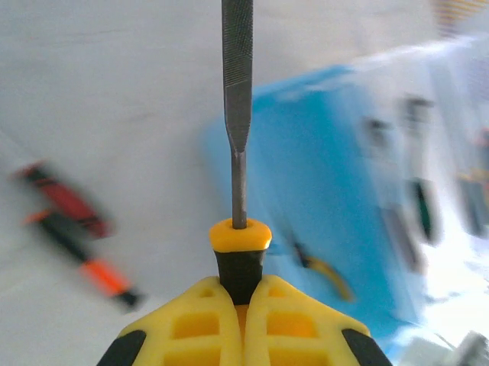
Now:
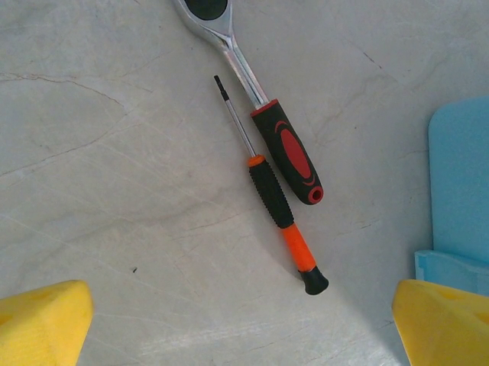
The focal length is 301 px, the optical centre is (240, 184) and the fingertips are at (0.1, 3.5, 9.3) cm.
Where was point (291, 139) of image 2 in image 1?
[63, 191]
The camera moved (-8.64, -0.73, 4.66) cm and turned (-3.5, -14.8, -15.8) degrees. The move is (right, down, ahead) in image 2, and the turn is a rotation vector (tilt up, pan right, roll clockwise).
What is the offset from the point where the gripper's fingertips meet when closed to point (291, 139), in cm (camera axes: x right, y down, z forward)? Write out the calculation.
Same point in image 1: (63, 191)
Lens distortion: small
With the camera's turn undone = (63, 191) rotated by (3.5, 14.8, 15.8) degrees = (161, 139)
Disparity in x = 161 - 291 = -130 px
Pixels from centre = 161 - 240 = -79 px
Depth = (focal length * move right - pixels from centre * move ahead) / disparity = (301 * (-8.64) - (-79) * 4.66) / (-130) = (-2600.64 - (-368.14)) / (-130) = -2232.5 / (-130) = 17.2 cm
Right of the camera = (x - centre x) * depth / focal length = (291 - 240) * 17.2 / 301 = 2.9 cm
Down from the camera = (y - centre y) * depth / focal length = (139 - 184) * 17.2 / 301 = -2.6 cm
Offset = (right, down, depth) - fingertips = (2.9, -2.6, 17.2) - (0.1, 3.5, 9.3) = (2.8, -6.1, 7.9) cm
Between the fingers? no
